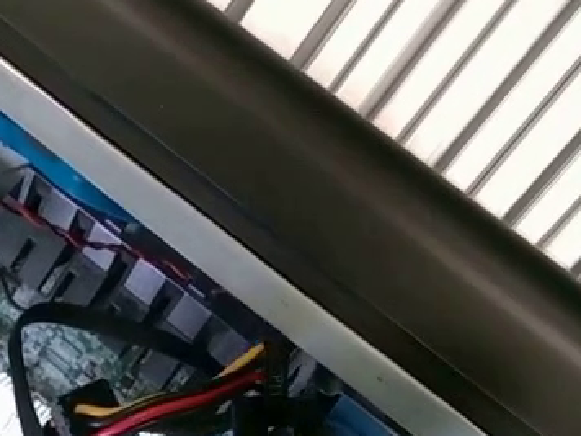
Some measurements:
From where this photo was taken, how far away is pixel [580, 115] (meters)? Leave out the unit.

0.302

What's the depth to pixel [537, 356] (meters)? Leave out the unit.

0.144

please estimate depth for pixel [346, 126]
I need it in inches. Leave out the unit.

5.8

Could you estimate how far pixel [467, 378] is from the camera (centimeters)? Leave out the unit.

14.5

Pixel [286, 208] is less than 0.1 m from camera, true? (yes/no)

No

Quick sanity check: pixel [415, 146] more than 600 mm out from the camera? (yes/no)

No

